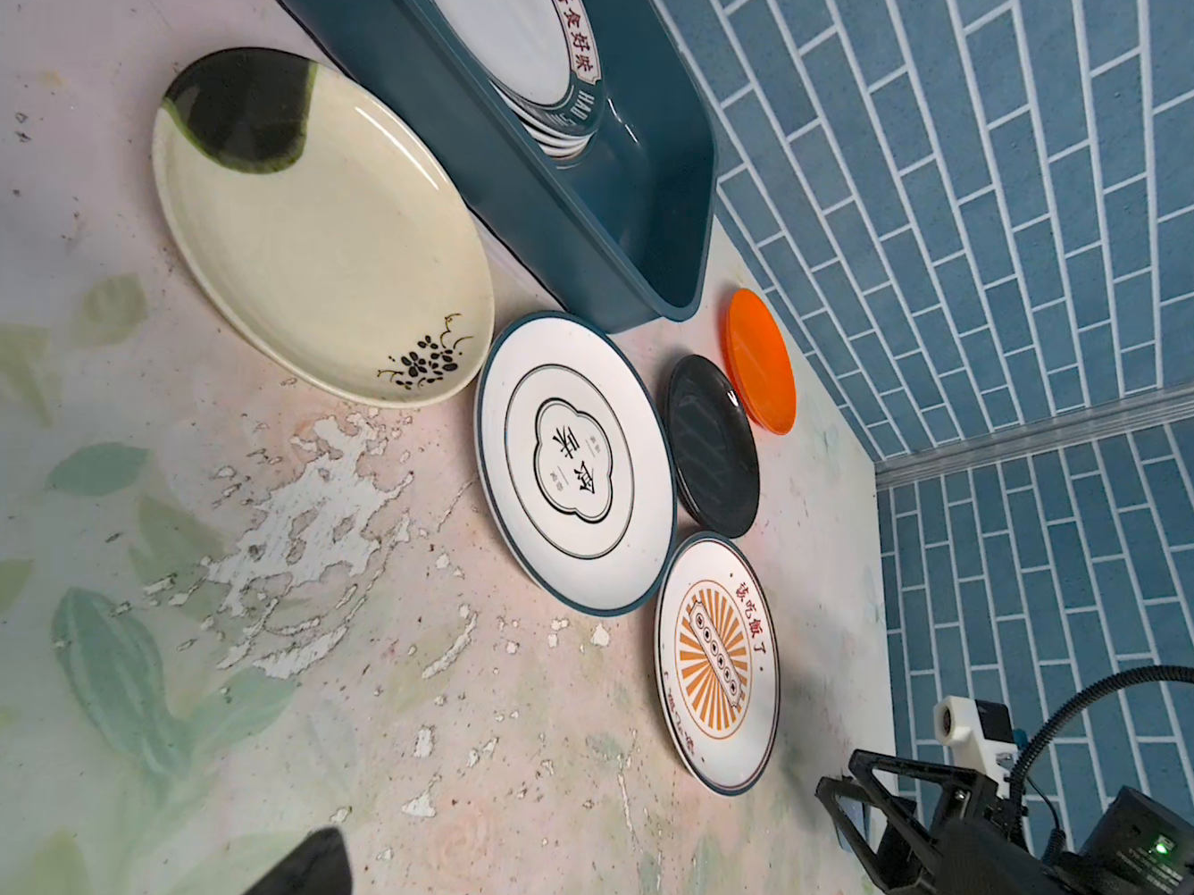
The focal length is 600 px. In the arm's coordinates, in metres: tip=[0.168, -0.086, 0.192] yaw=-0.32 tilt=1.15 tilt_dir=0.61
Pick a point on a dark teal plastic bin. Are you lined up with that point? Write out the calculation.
Dark teal plastic bin: pixel (578, 209)
Going straight down, the gripper lands at: (177, 797)
Error right in the picture ≈ 0.099 m
Error up in the picture ≈ 0.265 m
Picture right, in the arm's axes = (cos(yaw), sin(yaw)) = (cos(-0.32), sin(-0.32)) = (0.949, -0.315)
Picture up, in the arm's axes = (-sin(yaw), cos(yaw)) = (0.315, 0.949)
Move = error right × picture right + error up × picture up = 0.099 × (0.949, -0.315) + 0.265 × (0.315, 0.949) = (0.177, 0.220) m
New position = tip + move = (0.168, -0.086) + (0.177, 0.220) = (0.345, 0.134) m
Length of the move = √(0.177² + 0.220²) = 0.282 m
Lined up (within 0.02 m)? 0.282 ≥ 0.02, so no
